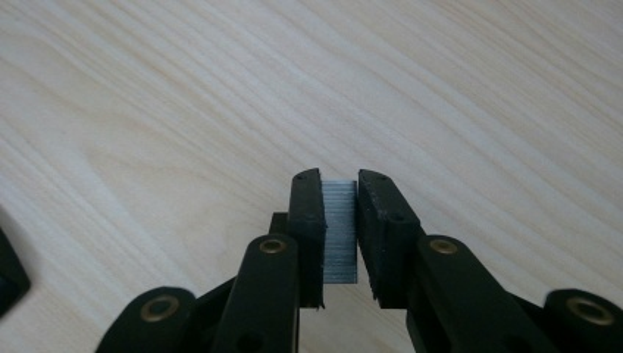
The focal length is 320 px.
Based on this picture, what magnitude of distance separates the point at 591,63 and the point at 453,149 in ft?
0.294

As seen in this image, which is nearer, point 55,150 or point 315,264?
point 315,264

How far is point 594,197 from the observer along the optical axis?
152 mm

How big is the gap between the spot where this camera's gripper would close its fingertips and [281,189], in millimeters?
43

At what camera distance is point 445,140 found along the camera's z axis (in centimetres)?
15.5

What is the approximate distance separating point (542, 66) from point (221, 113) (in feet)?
0.544

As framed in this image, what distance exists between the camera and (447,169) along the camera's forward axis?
15.3 centimetres

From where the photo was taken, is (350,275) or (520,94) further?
(520,94)

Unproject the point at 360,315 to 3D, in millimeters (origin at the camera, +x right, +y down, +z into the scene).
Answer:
(22, 61, 140)

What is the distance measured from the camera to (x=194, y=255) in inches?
5.63

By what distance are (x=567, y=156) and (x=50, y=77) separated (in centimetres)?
25.7

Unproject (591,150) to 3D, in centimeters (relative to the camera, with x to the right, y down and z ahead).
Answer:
(13.9, -1.3, 15.7)

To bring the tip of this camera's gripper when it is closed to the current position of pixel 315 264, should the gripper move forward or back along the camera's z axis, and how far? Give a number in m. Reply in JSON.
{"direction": "back", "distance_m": 0.039}

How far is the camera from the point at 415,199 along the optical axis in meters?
0.150

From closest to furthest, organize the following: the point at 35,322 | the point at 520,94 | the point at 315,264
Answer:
the point at 315,264
the point at 35,322
the point at 520,94

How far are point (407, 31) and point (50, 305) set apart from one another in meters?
0.211

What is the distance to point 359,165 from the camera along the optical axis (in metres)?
0.152

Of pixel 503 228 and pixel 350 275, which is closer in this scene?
pixel 350 275

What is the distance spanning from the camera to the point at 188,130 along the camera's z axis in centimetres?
15.3

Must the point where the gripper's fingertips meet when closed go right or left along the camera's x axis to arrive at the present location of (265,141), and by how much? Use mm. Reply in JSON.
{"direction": "left", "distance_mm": 31}

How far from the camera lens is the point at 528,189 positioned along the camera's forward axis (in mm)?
152

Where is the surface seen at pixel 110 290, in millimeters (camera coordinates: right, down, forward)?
(-88, 50, 139)

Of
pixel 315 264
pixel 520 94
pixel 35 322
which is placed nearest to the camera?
pixel 315 264

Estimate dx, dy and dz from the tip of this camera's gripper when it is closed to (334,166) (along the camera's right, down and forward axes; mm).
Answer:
(2, -11, 39)

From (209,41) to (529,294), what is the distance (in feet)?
0.638

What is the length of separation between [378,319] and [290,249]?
0.093m

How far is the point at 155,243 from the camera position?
0.143 meters
